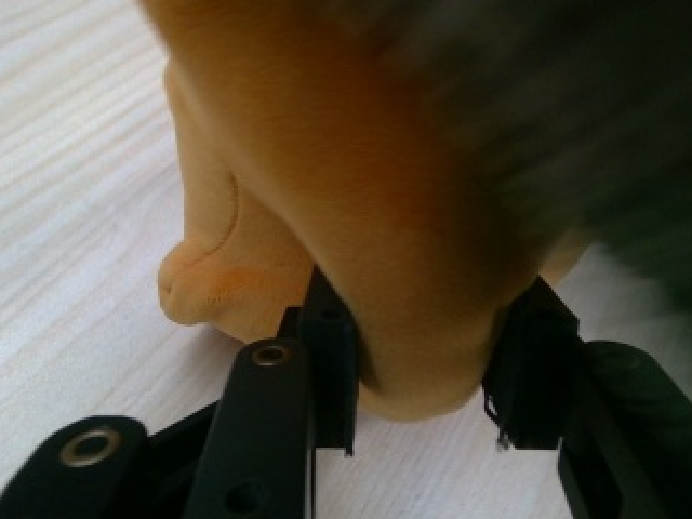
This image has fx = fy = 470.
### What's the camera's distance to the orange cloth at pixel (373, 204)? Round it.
3 inches.

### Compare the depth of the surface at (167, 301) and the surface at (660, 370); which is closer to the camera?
The surface at (660, 370).

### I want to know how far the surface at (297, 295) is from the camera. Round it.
4 inches.

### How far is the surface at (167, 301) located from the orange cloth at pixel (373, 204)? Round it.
3 inches.

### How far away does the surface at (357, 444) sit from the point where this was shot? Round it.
6 inches.

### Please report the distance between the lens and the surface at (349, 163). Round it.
3 inches.

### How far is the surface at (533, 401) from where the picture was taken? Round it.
3 inches.

